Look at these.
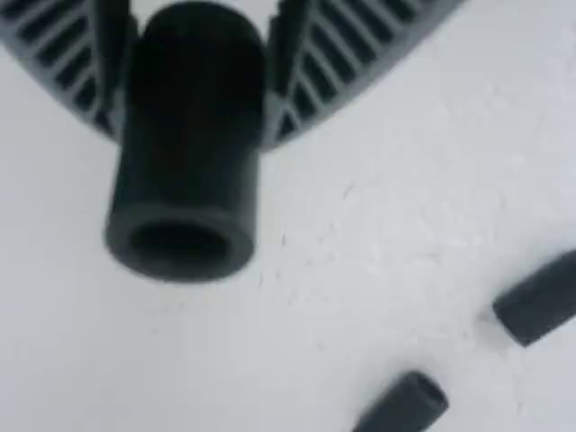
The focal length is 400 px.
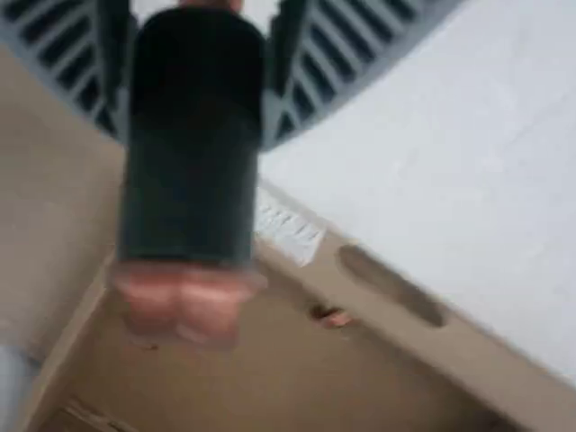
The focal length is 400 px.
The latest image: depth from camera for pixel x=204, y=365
Around 25.8 centimetres
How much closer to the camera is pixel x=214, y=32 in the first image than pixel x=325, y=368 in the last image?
19.8 centimetres
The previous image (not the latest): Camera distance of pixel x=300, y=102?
Around 6.3 centimetres
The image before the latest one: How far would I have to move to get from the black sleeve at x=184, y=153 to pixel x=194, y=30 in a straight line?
Around 2.1 centimetres
